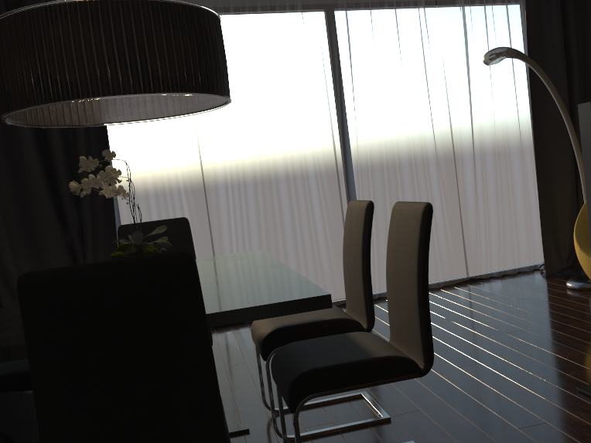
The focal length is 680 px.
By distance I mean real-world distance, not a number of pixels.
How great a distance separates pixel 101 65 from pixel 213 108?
27.2 inches

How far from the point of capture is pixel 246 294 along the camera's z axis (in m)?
2.11

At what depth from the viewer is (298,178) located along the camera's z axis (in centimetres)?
555

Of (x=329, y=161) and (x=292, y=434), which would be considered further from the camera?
(x=329, y=161)

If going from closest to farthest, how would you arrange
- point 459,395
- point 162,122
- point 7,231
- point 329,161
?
point 459,395 → point 7,231 → point 162,122 → point 329,161

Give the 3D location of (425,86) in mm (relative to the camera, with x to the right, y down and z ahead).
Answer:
(1111, -1159, 5769)

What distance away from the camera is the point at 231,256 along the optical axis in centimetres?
334

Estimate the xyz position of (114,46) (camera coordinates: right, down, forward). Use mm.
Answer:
(-562, -547, 2175)

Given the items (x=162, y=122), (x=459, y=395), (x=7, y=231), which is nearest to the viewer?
(x=459, y=395)

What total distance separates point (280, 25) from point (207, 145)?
3.72ft

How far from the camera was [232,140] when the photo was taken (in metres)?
5.39

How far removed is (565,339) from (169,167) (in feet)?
10.2

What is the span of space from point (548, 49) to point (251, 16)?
8.37ft

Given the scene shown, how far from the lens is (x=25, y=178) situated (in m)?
4.83

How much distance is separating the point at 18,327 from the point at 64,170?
3.05 m

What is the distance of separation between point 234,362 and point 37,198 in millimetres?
1823

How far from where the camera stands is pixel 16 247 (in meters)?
4.87

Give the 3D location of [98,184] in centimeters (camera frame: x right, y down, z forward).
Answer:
(-70, -13, 248)

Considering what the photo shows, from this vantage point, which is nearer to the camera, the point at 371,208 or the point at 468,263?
the point at 371,208

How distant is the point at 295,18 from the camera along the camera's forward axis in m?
5.46

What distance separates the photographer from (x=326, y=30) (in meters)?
5.57

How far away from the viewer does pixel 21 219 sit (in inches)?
192

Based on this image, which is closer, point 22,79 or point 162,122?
point 22,79
